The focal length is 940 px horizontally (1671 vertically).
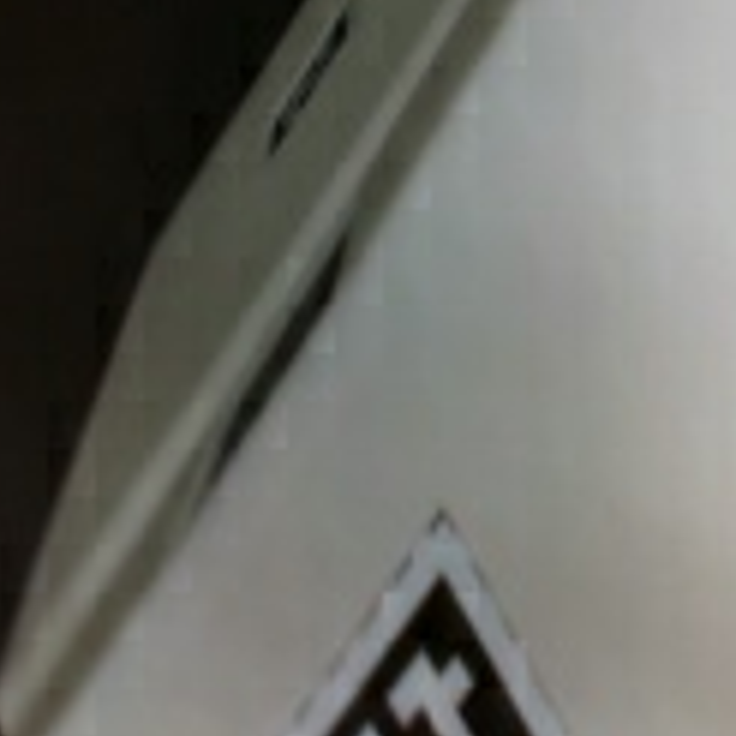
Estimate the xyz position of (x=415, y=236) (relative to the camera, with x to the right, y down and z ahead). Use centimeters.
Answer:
(0.5, -0.7, 9.1)

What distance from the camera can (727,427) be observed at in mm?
94

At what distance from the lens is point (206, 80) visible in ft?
0.842

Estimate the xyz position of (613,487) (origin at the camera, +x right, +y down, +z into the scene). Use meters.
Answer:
(0.025, 0.007, 0.095)

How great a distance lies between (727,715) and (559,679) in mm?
18

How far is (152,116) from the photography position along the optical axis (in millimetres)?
258

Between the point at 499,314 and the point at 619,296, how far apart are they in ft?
0.039

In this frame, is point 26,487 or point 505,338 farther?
point 26,487

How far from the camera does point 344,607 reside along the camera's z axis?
99mm

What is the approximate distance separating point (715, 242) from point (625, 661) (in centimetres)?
2.7

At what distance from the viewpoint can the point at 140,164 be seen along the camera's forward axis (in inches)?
10.26

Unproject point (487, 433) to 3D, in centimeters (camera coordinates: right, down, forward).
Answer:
(1.2, 0.4, 9.5)

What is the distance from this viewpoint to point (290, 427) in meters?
0.096

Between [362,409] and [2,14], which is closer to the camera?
[362,409]

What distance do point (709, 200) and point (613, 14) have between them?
0.014 metres

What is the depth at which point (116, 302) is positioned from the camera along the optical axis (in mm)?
267

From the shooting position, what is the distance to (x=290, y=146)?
0.544ft

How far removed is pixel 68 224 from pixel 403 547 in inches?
7.43

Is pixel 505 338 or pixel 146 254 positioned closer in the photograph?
pixel 505 338

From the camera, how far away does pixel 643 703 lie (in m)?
0.099
